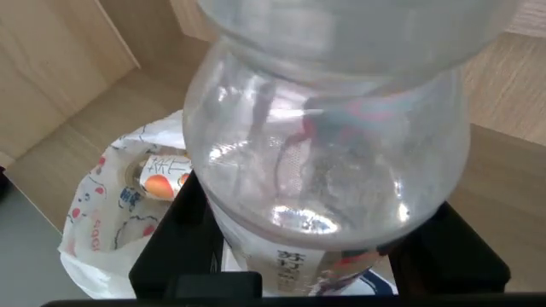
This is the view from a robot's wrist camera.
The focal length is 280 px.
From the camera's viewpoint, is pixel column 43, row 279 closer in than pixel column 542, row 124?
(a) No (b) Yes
a
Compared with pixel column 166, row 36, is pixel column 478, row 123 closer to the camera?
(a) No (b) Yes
b
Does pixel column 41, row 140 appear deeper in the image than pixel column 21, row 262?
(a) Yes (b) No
b
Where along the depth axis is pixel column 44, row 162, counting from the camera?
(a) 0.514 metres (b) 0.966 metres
a
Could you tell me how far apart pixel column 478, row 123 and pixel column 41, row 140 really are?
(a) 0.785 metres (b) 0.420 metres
a
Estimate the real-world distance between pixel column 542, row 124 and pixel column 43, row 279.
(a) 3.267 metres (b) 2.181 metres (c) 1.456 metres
c
